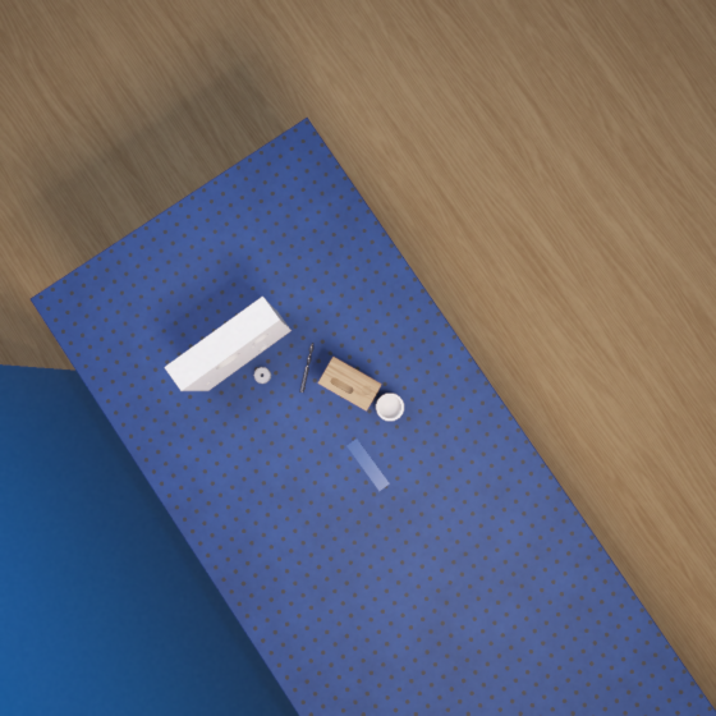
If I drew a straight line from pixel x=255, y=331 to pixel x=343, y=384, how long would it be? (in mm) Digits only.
153

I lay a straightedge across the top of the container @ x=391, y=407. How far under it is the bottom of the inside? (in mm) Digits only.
19

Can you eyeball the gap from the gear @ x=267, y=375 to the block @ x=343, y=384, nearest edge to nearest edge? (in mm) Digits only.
75

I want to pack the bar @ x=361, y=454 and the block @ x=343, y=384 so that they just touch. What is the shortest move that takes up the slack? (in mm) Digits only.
45

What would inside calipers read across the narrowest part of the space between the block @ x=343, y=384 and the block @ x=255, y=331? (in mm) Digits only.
79

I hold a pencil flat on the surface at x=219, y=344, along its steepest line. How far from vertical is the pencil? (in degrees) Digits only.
90

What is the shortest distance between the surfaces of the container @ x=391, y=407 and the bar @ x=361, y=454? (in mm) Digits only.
49

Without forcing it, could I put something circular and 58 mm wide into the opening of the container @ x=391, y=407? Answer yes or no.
No

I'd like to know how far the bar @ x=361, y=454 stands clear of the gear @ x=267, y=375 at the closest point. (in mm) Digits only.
151

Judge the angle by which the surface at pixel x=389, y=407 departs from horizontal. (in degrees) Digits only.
1

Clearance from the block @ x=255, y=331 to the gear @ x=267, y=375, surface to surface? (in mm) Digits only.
19

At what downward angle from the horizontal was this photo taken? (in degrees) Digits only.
87

